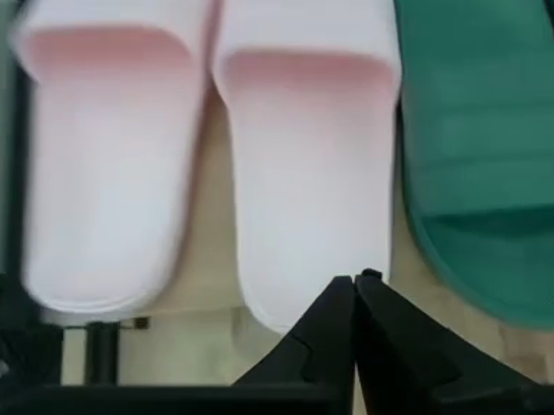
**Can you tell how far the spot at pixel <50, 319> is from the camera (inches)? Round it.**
Somewhere near 10 in.

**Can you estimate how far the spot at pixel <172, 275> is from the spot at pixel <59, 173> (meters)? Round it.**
Roughly 0.08 m in a straight line.

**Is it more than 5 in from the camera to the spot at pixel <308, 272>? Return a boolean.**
true

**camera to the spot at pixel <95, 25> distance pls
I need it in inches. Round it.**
Estimated at 9 in.

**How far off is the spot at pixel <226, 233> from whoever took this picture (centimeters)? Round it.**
Estimated at 25 cm.

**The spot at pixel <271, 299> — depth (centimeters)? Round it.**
The depth is 22 cm.

